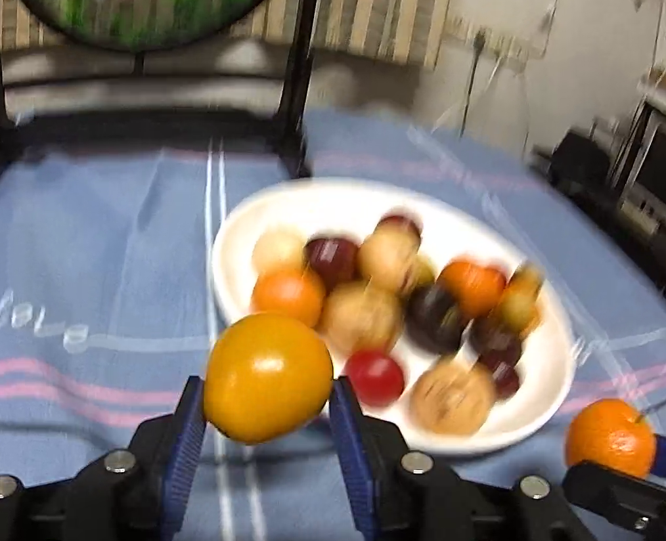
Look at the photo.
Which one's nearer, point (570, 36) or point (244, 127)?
point (244, 127)
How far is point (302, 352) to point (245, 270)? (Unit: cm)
14.9
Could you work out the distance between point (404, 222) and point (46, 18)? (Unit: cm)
39.8
